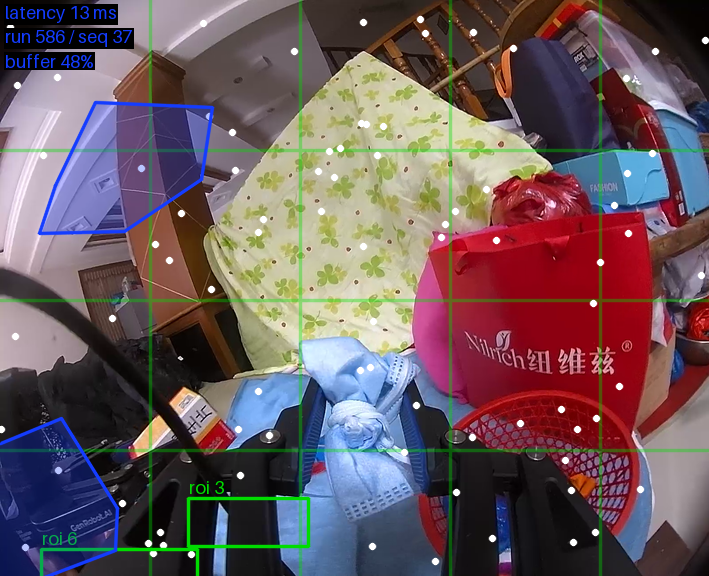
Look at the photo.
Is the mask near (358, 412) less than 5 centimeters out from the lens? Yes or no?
no
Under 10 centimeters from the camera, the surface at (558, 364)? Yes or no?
no
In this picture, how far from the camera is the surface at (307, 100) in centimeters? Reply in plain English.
The distance from the camera to the surface at (307, 100) comes out to 266.4 centimeters.
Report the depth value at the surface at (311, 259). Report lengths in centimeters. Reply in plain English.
From the lens, the surface at (311, 259) is about 117.6 centimeters away.
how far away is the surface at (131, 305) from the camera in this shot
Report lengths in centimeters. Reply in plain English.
The z-distance from the camera to the surface at (131, 305) is 329.0 centimeters.
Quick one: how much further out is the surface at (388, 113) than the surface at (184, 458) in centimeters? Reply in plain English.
Seen from the camera, the surface at (388, 113) lies further off than the surface at (184, 458) by about 79.2 centimeters.
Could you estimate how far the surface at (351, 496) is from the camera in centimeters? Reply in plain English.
Along the camera's viewing axis, the surface at (351, 496) is 8.2 centimeters out.
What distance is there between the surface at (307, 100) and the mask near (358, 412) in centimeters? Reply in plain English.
The actual distance between the surface at (307, 100) and the mask near (358, 412) is close to 382.5 centimeters.
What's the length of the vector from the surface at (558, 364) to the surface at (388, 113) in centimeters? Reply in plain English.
Going straight from the surface at (558, 364) to the surface at (388, 113) covers 103.3 centimeters.
